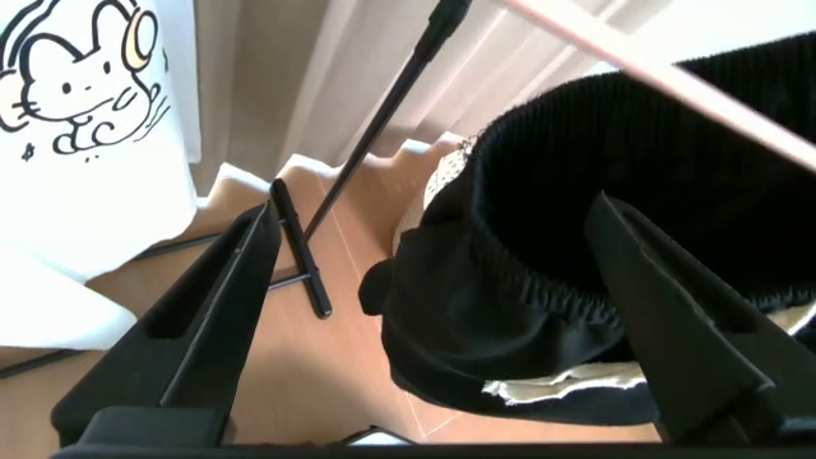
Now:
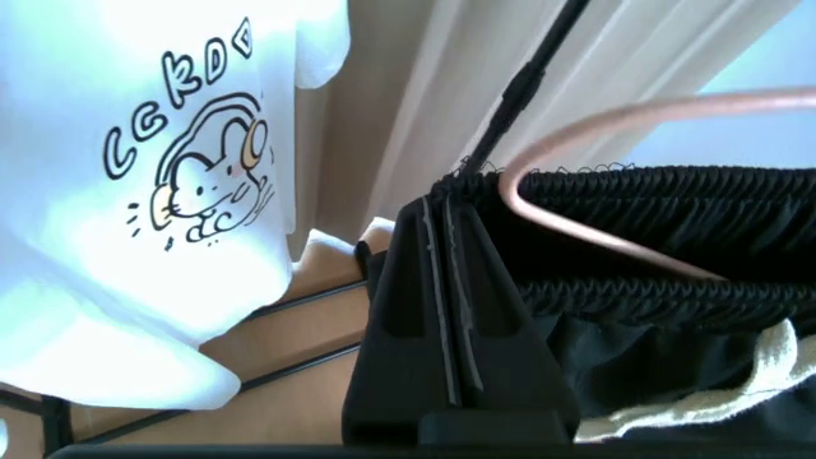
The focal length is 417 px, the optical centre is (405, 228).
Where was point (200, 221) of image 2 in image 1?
[71, 128]
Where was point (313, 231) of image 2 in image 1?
[224, 165]
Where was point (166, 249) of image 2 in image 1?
[24, 158]
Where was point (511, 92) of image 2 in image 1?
[439, 14]
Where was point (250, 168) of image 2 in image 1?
[136, 71]
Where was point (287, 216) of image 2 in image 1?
[189, 140]
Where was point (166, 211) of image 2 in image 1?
[19, 108]
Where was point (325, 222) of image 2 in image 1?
[238, 157]
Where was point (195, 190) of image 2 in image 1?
[60, 87]
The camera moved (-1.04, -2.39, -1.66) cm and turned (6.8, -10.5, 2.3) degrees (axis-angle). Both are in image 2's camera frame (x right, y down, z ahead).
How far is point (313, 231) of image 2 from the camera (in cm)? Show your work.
Match in image 1: (224, 165)
Lens distortion: small
Without the rotation = (224, 165) rotated by (-6.8, 10.5, -2.3) degrees = (309, 223)
Disparity in y = 223 - 231 = -8 px, too small to triangulate
Depth by eye ≈ 120.3 cm
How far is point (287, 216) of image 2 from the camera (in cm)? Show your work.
Match in image 1: (189, 140)
Lens distortion: small
Without the rotation = (189, 140) rotated by (-6.8, 10.5, -2.3) degrees = (279, 202)
Disparity in y = 202 - 216 = -14 px
Pixels from centre = 202 - 228 = -26 px
Depth = (focal length · move down - pixels from centre · move ahead) / disparity = (417 · (-2.39) - (-26) · (-1.66)) / (-14) = (-996.63 - 43.16) / (-14) = -1039.79 / (-14) = 74.3 cm
